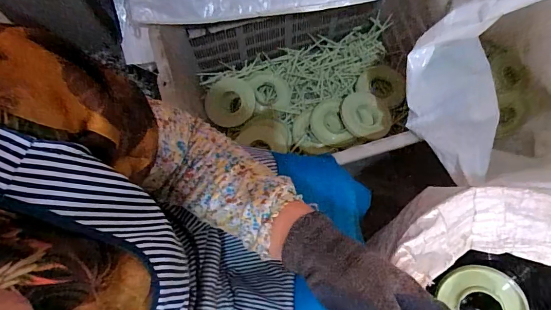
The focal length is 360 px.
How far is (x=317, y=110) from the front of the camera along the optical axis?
3.151 ft

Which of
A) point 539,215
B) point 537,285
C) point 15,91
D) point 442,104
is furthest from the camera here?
point 442,104

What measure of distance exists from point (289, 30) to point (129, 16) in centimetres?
40.2

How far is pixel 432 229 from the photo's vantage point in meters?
0.522

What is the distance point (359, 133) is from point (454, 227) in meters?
0.404

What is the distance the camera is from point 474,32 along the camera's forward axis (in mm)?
613

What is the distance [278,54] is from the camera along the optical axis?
3.315 feet

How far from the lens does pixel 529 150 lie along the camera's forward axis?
98.8 cm

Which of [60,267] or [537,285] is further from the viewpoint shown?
[537,285]

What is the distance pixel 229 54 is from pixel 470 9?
56.6 cm

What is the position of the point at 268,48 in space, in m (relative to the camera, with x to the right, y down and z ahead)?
(-0.019, -0.287, 0.984)

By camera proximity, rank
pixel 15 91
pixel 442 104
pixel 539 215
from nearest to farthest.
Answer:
pixel 15 91 < pixel 539 215 < pixel 442 104

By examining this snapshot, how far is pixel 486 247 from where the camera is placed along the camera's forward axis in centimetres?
57.2

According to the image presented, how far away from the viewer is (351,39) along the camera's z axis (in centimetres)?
104.2

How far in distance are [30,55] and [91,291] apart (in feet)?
0.510

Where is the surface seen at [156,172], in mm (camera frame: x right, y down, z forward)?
(-118, 18, 359)

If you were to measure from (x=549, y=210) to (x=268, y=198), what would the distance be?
15.90 inches

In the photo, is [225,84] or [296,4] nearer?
[296,4]

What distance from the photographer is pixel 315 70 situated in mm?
1034

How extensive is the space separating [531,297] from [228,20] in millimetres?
778

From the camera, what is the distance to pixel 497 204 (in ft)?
1.738

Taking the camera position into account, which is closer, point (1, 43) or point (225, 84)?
point (1, 43)

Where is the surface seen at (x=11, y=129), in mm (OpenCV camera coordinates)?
(-151, -14, 209)
